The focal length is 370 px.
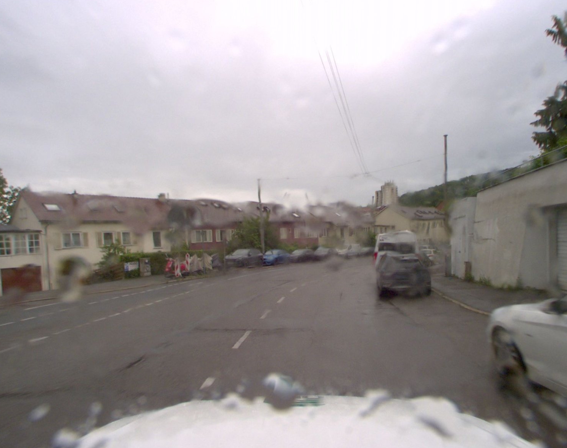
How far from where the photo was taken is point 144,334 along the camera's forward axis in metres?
7.31

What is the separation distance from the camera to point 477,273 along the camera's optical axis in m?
16.2

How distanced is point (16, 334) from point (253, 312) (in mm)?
5205

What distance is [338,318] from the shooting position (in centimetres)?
899

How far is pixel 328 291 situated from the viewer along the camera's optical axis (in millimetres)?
15425

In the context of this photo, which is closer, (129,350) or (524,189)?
(129,350)

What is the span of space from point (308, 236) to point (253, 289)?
41125 mm

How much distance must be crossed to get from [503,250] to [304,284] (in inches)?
344

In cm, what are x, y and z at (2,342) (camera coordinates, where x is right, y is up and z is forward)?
(-512, -214, 668)

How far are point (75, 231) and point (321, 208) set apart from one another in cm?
4054

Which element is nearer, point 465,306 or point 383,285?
point 465,306

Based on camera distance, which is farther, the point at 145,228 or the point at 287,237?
the point at 287,237

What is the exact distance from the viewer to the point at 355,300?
1259 cm

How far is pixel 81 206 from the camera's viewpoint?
36106mm

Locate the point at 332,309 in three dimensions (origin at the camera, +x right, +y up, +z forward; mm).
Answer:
(1426, -2468, 10598)

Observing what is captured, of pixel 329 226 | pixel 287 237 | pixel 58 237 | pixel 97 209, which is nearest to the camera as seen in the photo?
pixel 58 237

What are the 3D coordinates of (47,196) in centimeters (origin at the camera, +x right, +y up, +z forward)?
(-2215, 250, 3553)

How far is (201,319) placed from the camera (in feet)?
28.6

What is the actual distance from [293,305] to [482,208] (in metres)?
10.5

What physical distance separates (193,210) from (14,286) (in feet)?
64.6

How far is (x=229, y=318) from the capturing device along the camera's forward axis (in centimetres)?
899

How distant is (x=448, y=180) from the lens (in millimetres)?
30163

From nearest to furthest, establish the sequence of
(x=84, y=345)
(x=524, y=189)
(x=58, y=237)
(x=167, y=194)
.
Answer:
1. (x=84, y=345)
2. (x=524, y=189)
3. (x=58, y=237)
4. (x=167, y=194)
